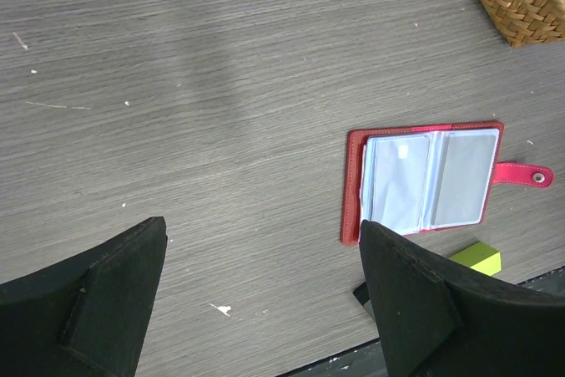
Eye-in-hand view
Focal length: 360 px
> Suppose the image is mirrored across its horizontal midline. Is the woven tray at (544, 10) then right or left of centre? Return JSON.
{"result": "right"}
> Would a gripper entering from the left border of the photo reach the woven tray at (544, 10) sooner than one entering from the right border? Return JSON.
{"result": "no"}
